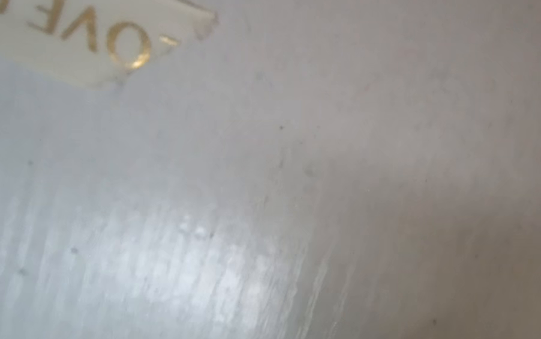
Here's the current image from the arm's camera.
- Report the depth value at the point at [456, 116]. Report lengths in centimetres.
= 8.5
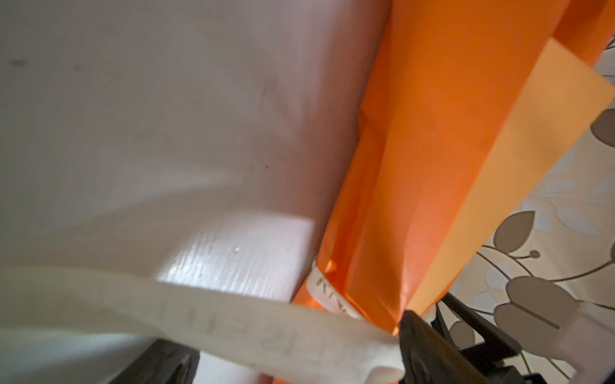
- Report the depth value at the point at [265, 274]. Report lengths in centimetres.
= 11.6
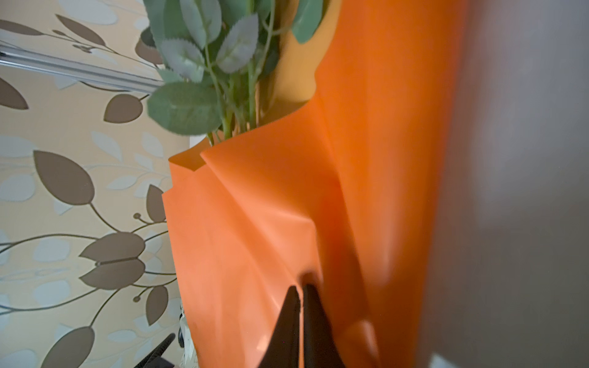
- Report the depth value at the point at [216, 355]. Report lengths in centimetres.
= 19.9
